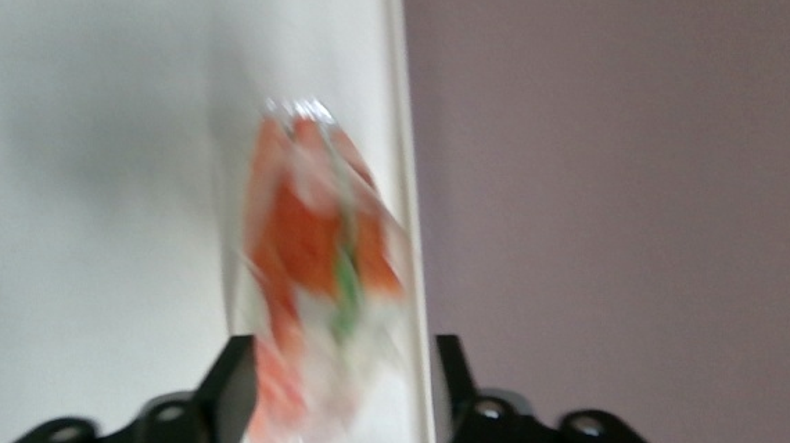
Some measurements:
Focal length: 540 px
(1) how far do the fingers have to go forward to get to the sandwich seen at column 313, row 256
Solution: About 3.7 centimeters.
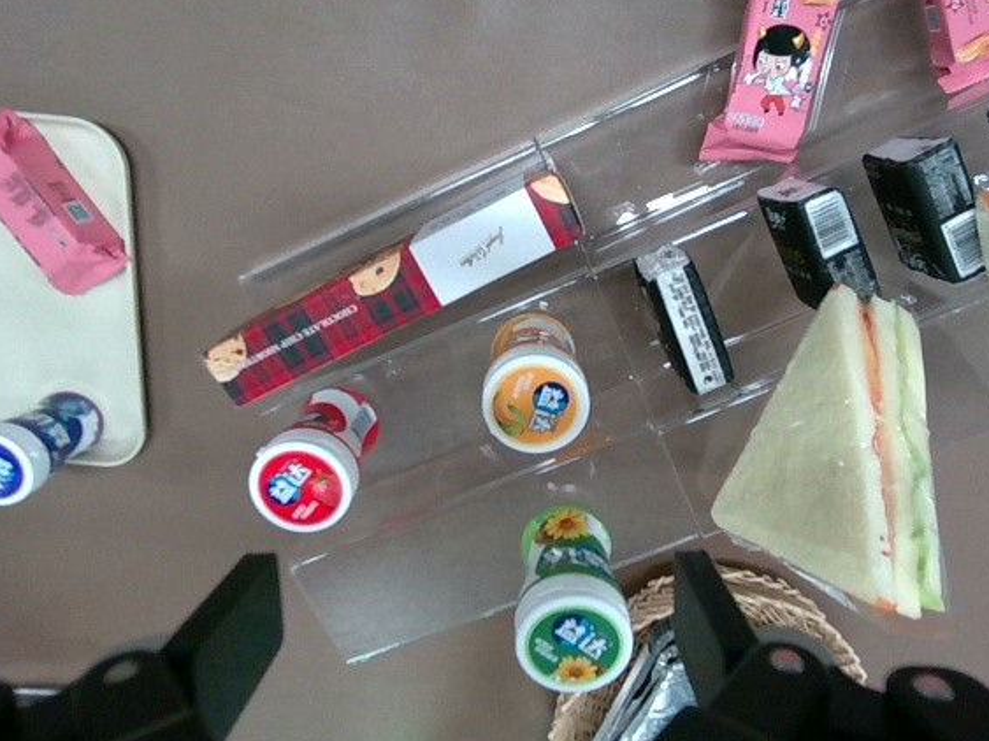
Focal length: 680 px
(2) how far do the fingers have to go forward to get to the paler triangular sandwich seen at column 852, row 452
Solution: About 14.1 centimeters.
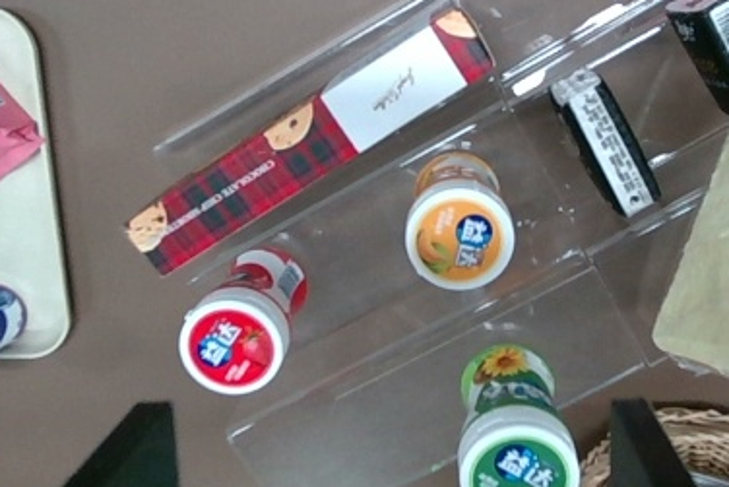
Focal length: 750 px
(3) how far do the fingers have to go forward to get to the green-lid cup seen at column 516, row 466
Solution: About 16.7 centimeters.
